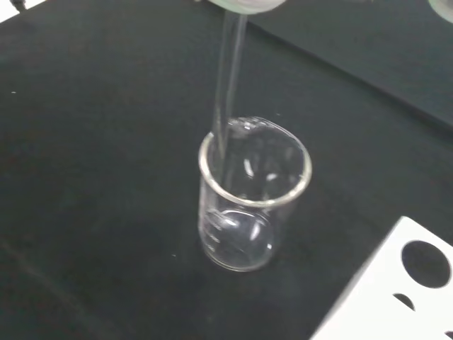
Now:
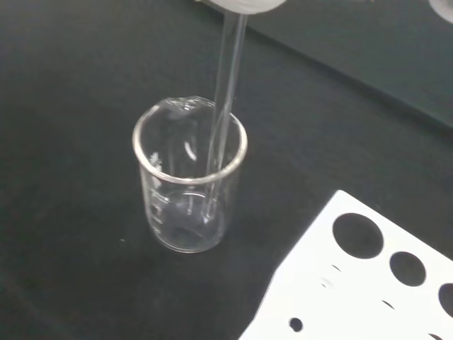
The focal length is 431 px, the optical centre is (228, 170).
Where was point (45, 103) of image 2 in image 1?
[98, 112]
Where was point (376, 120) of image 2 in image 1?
[427, 143]
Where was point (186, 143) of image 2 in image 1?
[246, 161]
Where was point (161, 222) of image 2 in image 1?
[218, 241]
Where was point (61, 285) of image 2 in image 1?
[115, 297]
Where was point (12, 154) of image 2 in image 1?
[66, 162]
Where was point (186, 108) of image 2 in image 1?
[247, 128]
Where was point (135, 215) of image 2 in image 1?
[186, 230]
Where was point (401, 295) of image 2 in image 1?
out of view
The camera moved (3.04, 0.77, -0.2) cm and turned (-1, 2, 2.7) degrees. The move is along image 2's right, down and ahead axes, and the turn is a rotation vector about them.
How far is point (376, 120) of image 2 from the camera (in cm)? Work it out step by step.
Match in image 1: (427, 143)
Lens distortion: small
Corrected for the turn = (427, 143) rotated by (1, -2, -2.7) degrees = (408, 127)
Shift in x = 408 - 376 = 32 px
Pixels from centre = 408 - 228 = 180 px
Depth = (focal length · move right - pixels from centre · move ahead) / shift = (431 · 3.04 - 180 · (-0.2)) / 32 = (1310.24 - (-36)) / 32 = 1346.24 / 32 = 42.1 cm
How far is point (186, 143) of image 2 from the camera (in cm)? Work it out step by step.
Match in image 1: (246, 161)
Lens distortion: small
Corrected for the turn = (246, 161) rotated by (1, -2, -2.7) degrees = (230, 153)
Shift in x = 230 - 186 = 44 px
Pixels from centre = 230 - 228 = 2 px
Depth = (focal length · move right - pixels from centre · move ahead) / shift = (431 · 3.04 - 2 · (-0.2)) / 44 = (1310.24 - (-0.4)) / 44 = 1310.64 / 44 = 29.8 cm
